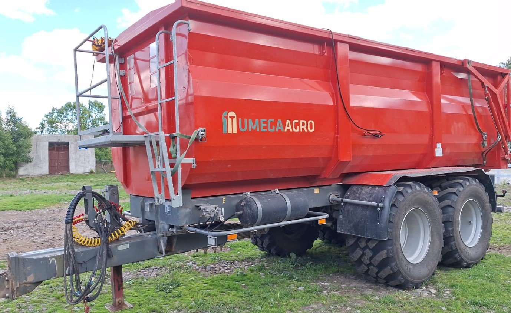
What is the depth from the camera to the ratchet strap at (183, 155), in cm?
342.0
